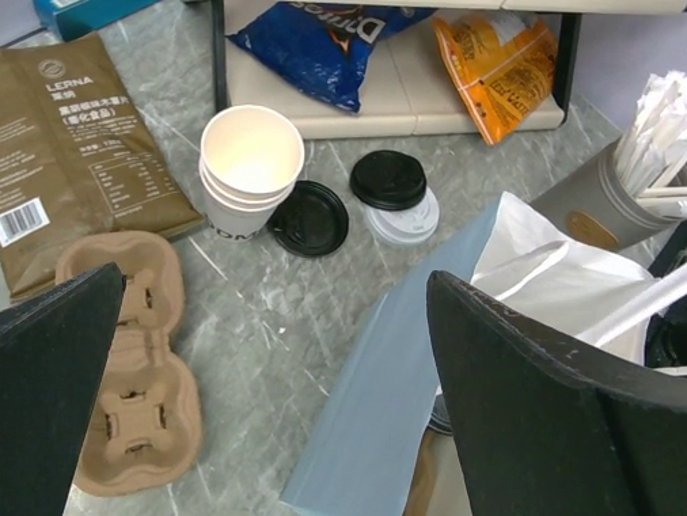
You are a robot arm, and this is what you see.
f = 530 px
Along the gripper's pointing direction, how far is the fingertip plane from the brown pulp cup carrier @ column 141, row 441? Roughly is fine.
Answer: 6 cm
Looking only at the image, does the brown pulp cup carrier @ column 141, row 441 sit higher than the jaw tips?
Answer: No
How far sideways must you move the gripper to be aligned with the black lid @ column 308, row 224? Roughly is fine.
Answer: Right: 2 cm
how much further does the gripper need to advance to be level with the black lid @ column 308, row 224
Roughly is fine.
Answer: 29 cm
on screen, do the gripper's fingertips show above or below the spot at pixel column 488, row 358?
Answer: Above
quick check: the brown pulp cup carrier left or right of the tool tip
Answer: Left
